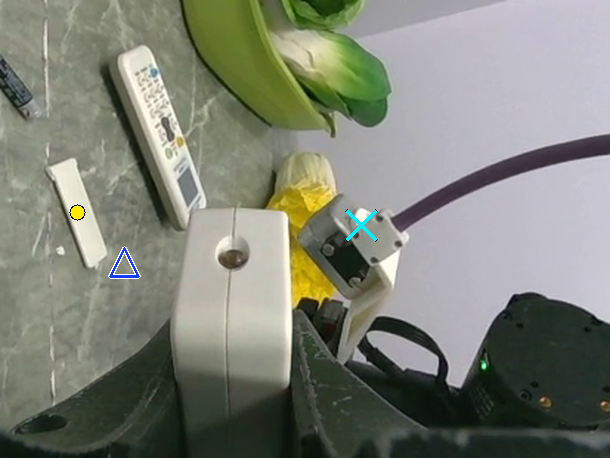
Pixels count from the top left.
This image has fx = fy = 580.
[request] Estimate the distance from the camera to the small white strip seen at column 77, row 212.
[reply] Approx. 0.329 metres.
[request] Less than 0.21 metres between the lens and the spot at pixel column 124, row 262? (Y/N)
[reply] N.
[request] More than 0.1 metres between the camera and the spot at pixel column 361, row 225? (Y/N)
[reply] Y.
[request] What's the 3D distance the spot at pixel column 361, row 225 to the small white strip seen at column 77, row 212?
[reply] Approx. 0.169 metres.
